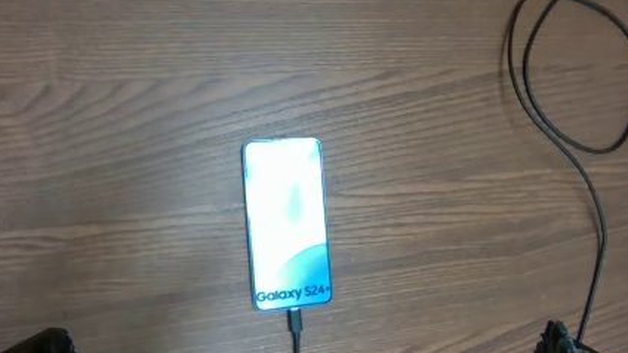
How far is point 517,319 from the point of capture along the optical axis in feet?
1.709

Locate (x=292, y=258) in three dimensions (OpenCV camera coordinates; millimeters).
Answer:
(-20, 77, 449)

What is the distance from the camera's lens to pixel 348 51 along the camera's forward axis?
49.6 cm

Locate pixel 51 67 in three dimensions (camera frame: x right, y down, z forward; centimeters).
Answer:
(-22.7, -9.4, 41.5)

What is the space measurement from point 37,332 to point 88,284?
0.178ft

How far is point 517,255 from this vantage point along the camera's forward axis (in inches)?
20.81

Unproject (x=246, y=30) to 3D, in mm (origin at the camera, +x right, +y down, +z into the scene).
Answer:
(-65, -141, 468)

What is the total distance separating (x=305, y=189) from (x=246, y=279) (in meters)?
0.101

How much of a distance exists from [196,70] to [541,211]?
1.322ft

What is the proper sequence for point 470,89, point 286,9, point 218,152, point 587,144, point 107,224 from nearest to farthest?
point 107,224
point 218,152
point 286,9
point 470,89
point 587,144

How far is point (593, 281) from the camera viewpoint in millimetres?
554

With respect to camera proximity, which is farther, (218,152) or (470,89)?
(470,89)

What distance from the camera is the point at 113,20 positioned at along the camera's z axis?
1.424 feet

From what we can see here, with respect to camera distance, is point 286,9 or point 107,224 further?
point 286,9

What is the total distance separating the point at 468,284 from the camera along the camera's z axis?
20.03 inches

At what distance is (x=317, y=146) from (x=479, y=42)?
23.1 cm

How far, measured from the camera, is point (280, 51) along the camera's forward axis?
47.5cm

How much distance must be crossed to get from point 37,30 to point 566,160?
0.563 metres

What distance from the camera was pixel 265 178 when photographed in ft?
1.478

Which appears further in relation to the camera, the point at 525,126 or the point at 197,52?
the point at 525,126

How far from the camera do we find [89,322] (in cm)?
40.4

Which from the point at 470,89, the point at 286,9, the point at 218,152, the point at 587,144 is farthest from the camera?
the point at 587,144

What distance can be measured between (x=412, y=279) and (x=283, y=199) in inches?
6.24
